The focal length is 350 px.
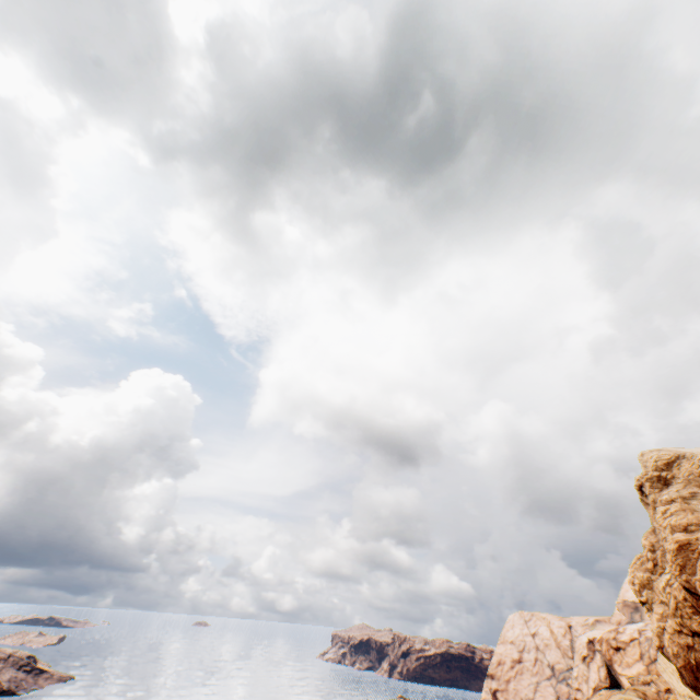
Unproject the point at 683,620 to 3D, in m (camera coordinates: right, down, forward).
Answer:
(24.68, 20.06, 25.94)

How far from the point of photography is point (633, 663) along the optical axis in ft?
258

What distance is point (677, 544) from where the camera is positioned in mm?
26672

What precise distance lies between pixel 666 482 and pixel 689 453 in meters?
4.04

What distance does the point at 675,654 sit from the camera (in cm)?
2620

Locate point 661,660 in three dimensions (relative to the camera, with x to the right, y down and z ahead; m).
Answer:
(58.96, 58.75, 66.31)

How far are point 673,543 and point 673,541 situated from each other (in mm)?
79

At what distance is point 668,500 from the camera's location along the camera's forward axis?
35.3 m

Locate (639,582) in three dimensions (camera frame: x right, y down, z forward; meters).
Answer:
(26.22, 21.06, 31.72)

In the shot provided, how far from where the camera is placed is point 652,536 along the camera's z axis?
32.9 m

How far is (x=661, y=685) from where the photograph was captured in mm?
68625

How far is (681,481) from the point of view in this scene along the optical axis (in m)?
35.8

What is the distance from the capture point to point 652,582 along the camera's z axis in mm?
30531

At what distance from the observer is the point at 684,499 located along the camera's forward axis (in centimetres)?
3434
